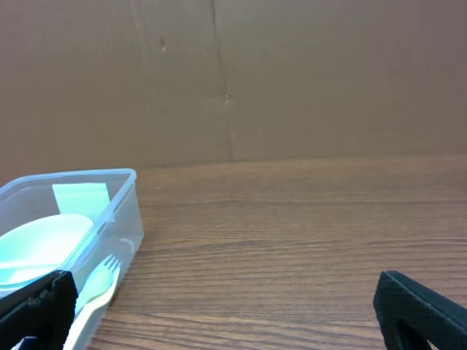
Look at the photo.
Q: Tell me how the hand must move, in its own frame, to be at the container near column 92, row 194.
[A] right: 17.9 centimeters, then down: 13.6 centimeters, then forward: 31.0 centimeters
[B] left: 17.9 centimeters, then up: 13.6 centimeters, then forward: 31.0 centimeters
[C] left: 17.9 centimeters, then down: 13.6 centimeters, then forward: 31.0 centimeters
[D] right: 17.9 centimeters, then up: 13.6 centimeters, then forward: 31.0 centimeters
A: C
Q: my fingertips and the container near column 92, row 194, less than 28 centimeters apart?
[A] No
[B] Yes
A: A
